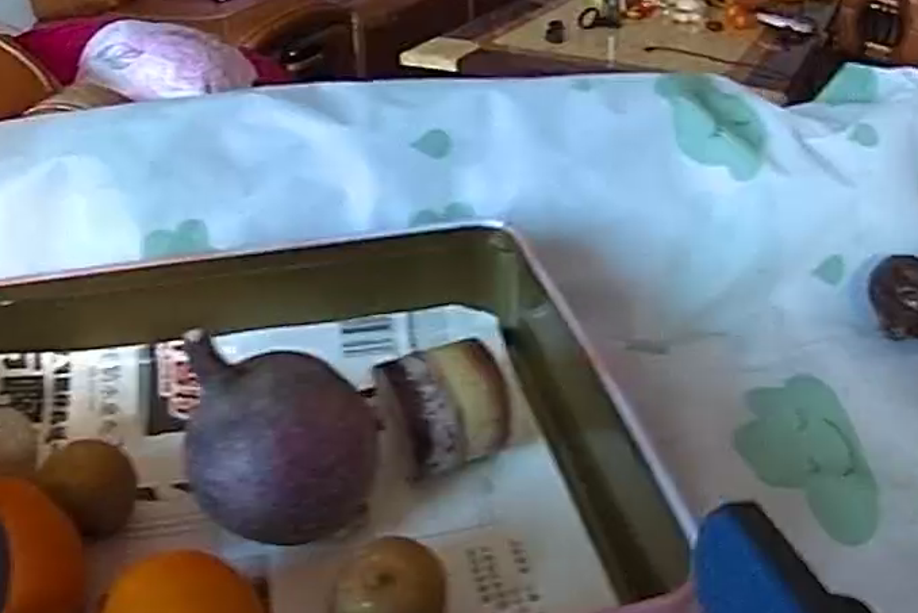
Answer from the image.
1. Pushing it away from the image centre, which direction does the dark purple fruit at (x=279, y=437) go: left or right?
left
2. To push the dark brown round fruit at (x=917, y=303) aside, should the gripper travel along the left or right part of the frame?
right
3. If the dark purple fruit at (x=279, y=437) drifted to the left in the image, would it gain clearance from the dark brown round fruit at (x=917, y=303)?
yes
